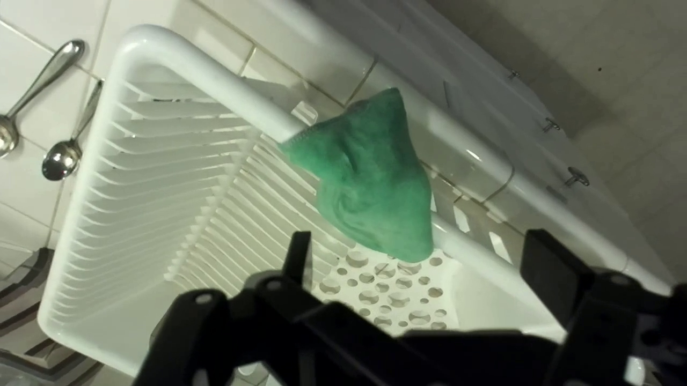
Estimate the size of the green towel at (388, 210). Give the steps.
True size ≈ 10.4 cm
Endpoints: (338, 116), (416, 262)
Apparent size = √((416 - 338)² + (262 - 116)²) = 166 px
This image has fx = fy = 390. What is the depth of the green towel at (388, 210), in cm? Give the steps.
Depth = focal length · true size / apparent size = 390 · 10.4 / 166 = 24.4 cm
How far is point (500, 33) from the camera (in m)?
1.14
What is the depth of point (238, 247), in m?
0.41
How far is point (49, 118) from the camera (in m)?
0.38
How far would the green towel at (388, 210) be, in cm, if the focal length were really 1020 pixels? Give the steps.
Depth = focal length · true size / apparent size = 1020 · 10.4 / 166 = 63.9 cm
